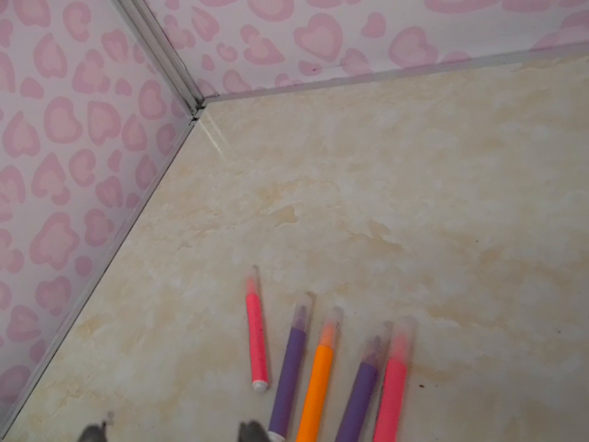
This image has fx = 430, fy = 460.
The surface at column 459, row 92 is at a depth of 566 mm.
As for the surface at column 100, row 249 and the surface at column 478, row 56, the farther away is the surface at column 100, row 249.
Of the surface at column 246, row 66 and the surface at column 350, row 251, the one farther from the camera is the surface at column 246, row 66.
